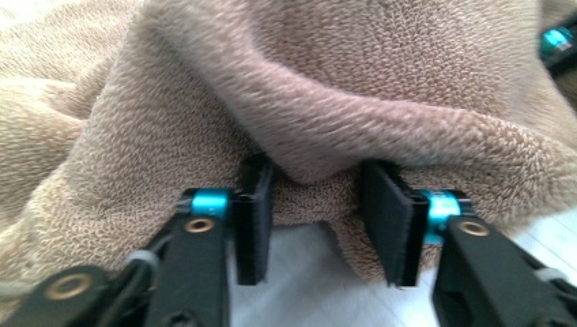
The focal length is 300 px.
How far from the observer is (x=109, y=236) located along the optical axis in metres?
0.087

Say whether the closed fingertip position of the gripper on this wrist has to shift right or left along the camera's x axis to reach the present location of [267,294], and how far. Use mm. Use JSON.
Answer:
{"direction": "left", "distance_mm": 18}

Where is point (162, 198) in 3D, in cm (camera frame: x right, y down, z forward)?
(-3.9, 1.1, 9.2)

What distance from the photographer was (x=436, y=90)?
94mm

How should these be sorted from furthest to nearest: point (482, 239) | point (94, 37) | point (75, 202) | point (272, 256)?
point (94, 37), point (272, 256), point (75, 202), point (482, 239)

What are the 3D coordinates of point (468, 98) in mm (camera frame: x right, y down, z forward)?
(59, -21, 96)

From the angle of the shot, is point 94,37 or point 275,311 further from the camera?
point 94,37

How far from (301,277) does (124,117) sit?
0.266ft

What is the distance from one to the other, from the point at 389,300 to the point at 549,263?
2.96 inches

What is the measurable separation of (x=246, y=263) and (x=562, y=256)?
14.5 centimetres

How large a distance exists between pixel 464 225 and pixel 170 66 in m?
0.086

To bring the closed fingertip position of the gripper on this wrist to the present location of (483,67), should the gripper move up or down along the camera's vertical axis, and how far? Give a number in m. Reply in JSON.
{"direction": "up", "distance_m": 0.038}

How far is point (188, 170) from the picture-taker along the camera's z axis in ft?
0.303

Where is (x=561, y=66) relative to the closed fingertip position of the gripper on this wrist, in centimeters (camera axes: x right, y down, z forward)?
(14.4, -6.1, 5.3)

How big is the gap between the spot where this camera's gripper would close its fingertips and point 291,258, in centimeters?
3.2

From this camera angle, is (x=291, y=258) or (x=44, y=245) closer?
(x=44, y=245)

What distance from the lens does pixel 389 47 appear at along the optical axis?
90 millimetres

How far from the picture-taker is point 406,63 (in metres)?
0.091

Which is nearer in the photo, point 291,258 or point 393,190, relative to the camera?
point 393,190

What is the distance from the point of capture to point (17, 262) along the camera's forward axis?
0.084 meters

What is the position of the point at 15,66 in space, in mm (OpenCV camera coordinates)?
(-135, -48, 145)

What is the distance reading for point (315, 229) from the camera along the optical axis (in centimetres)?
10.8

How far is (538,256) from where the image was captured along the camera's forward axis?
0.417 ft

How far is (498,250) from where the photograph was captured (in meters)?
0.062

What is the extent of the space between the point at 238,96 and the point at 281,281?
70 millimetres

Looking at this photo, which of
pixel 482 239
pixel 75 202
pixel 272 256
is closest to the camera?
pixel 482 239
